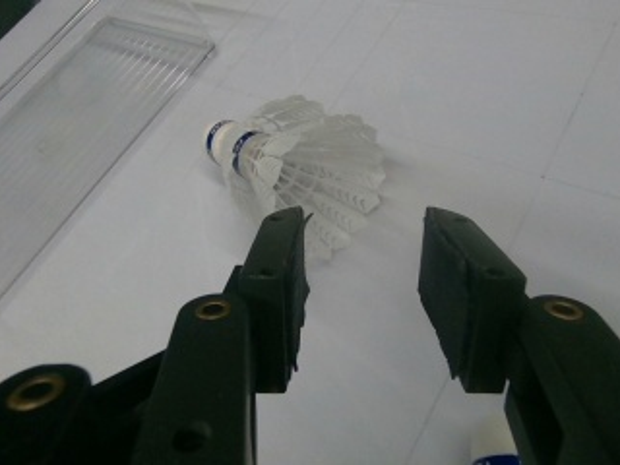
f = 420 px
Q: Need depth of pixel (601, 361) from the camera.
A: Roughly 5.8 cm
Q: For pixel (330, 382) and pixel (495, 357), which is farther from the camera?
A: Pixel (330, 382)
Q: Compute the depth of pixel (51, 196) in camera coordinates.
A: Roughly 28.5 cm
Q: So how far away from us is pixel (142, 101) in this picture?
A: Roughly 30.4 cm
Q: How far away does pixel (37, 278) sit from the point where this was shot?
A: Roughly 25.3 cm
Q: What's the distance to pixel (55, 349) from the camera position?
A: Roughly 22.5 cm
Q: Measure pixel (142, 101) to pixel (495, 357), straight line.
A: Roughly 29.8 cm
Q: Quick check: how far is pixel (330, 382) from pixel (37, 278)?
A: Roughly 19.0 cm
